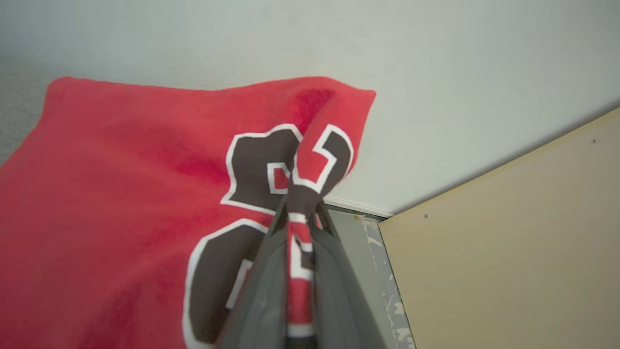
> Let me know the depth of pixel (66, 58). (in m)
0.318 m
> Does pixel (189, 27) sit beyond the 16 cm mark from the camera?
Yes
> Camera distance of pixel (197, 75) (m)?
0.368 m
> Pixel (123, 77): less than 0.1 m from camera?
No
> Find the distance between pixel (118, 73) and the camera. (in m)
0.347 m
